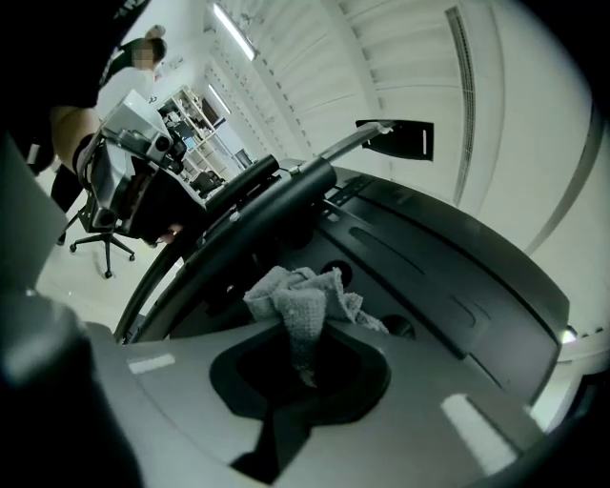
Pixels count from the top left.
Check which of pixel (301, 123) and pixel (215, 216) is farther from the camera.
pixel (301, 123)

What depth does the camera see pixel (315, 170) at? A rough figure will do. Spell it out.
sixteen centimetres

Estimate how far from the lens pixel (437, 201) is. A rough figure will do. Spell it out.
twenty-four centimetres

